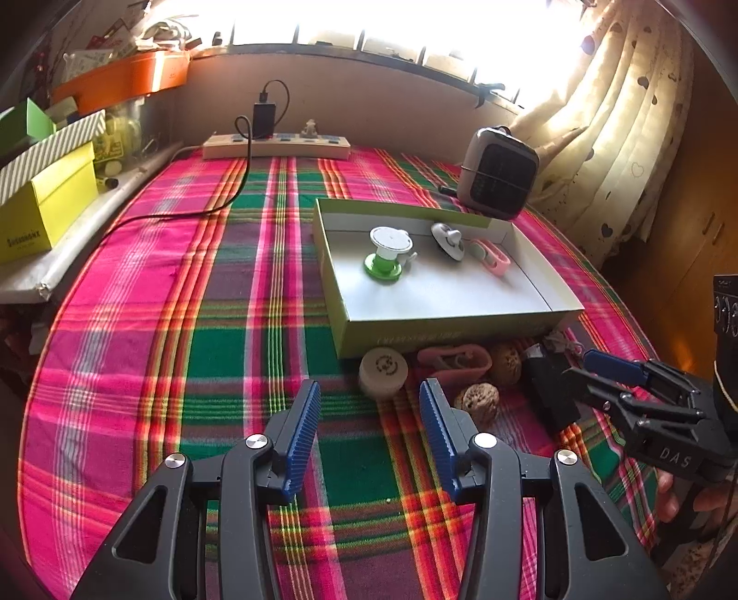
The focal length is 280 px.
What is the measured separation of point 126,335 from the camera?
142mm

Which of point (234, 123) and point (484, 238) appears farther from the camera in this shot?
point (234, 123)

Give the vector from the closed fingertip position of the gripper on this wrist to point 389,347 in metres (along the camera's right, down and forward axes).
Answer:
(0.013, -0.014, 0.041)

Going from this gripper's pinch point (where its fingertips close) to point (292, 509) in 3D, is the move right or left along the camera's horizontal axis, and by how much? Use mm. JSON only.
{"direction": "left", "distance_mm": 36}

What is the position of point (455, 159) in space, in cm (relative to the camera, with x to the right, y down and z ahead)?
(21.5, -38.5, 61.4)

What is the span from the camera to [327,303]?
19.4 cm

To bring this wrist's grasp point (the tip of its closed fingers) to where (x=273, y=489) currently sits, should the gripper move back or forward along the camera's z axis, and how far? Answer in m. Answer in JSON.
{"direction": "back", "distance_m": 0.067}

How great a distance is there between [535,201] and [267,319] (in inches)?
29.11

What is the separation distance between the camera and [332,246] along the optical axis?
24.6 centimetres

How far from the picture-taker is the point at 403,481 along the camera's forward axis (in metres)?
0.13

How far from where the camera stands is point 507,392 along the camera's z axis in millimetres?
182

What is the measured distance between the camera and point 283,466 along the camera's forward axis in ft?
0.23

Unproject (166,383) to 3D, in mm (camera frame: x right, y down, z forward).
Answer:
(-120, 41, 133)

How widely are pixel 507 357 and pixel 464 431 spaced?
0.11 meters

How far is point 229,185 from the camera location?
0.995 ft

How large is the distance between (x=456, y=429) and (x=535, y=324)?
0.549 feet

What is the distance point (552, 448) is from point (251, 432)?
0.20 metres

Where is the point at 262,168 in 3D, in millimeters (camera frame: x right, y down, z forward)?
(-156, -212, 357)

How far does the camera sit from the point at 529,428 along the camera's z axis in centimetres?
16.5

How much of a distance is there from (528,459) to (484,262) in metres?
0.25

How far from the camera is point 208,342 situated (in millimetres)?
160

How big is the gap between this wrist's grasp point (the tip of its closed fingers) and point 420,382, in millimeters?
56

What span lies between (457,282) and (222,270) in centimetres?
20.4

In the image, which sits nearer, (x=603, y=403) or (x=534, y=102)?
(x=603, y=403)

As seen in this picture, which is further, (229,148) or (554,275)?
(229,148)

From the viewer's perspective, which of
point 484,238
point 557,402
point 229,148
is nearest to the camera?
point 557,402

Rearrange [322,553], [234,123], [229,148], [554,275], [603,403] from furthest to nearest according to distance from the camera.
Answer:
[234,123]
[229,148]
[554,275]
[603,403]
[322,553]
